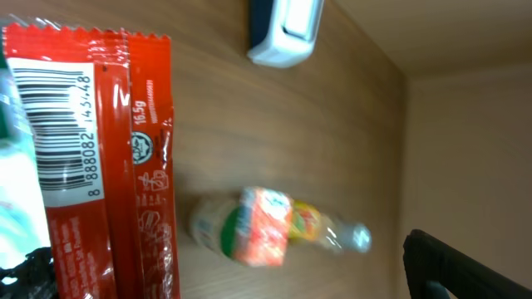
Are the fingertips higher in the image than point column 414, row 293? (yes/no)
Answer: Yes
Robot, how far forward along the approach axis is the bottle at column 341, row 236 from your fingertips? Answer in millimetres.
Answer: 176 millimetres
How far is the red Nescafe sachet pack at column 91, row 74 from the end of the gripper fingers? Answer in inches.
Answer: 2.9 inches
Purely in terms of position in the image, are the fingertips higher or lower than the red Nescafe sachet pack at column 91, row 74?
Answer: Lower
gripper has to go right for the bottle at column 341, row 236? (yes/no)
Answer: Yes
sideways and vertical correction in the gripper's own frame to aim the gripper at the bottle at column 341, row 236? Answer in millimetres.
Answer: Right: 91 millimetres / down: 165 millimetres
